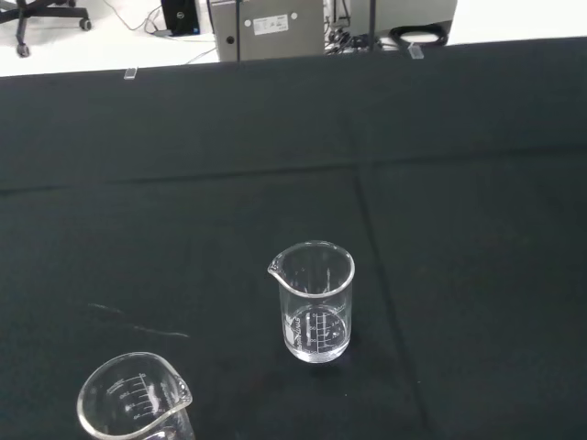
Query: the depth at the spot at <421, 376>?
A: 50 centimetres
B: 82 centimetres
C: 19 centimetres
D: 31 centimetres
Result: A
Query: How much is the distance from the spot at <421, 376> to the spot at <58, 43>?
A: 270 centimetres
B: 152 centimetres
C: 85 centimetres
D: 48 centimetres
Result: A
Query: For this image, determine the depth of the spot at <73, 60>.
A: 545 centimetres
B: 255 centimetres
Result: B
